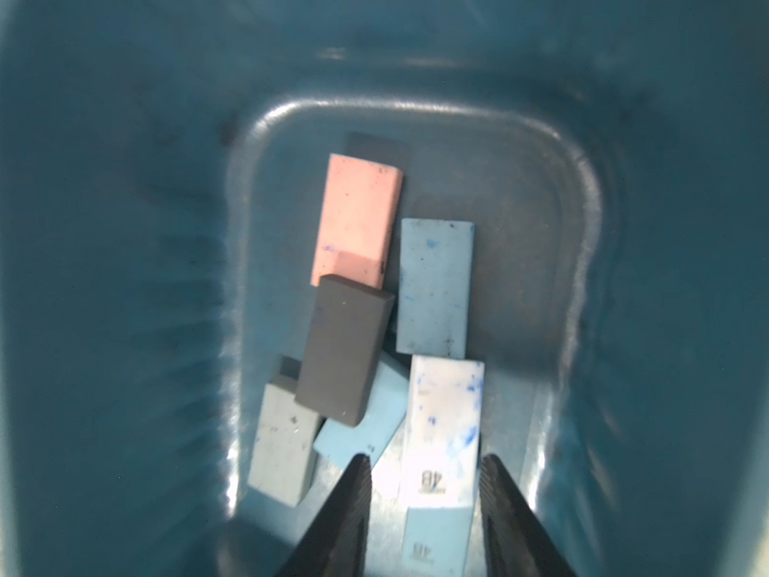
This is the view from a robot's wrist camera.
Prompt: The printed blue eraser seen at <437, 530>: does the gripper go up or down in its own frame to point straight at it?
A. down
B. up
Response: A.

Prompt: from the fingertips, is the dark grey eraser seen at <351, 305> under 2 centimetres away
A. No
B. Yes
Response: A.

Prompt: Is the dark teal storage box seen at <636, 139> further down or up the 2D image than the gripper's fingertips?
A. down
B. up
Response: B.

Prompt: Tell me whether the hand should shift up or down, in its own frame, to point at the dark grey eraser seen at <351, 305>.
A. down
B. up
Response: B.

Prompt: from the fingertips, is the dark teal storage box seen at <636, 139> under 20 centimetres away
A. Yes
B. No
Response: A.

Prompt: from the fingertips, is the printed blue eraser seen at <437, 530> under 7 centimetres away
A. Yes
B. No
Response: A.

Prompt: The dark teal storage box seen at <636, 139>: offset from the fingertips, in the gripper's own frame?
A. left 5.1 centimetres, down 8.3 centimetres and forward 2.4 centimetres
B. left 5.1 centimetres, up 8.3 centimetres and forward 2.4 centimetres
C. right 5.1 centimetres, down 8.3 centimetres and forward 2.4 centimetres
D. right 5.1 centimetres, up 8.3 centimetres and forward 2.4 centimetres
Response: D.

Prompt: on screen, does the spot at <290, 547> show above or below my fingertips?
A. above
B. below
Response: B.

